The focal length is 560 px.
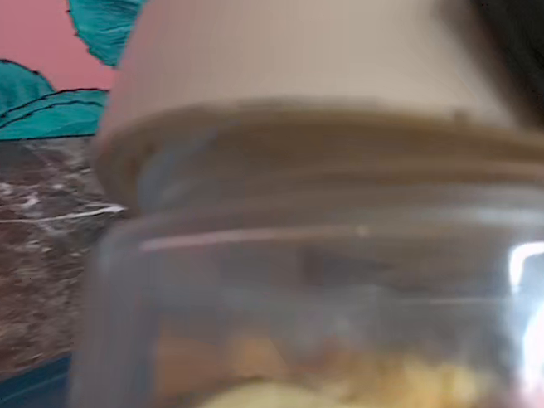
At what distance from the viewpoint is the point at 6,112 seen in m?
0.694

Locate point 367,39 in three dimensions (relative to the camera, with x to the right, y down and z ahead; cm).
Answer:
(0.8, -1.3, 4.7)

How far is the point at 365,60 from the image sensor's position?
4.6 cm

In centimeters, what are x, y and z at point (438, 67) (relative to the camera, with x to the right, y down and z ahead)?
(1.4, -1.1, 4.5)

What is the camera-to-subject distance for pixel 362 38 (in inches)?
1.85

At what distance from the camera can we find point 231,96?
0.052 m

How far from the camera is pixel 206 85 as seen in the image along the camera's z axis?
0.055 m

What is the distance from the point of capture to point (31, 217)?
0.556 m

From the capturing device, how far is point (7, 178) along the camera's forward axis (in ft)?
1.953

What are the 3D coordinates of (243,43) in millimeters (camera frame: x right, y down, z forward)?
(-2, -13, 53)

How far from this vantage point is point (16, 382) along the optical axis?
0.386 m

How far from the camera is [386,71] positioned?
4.6cm
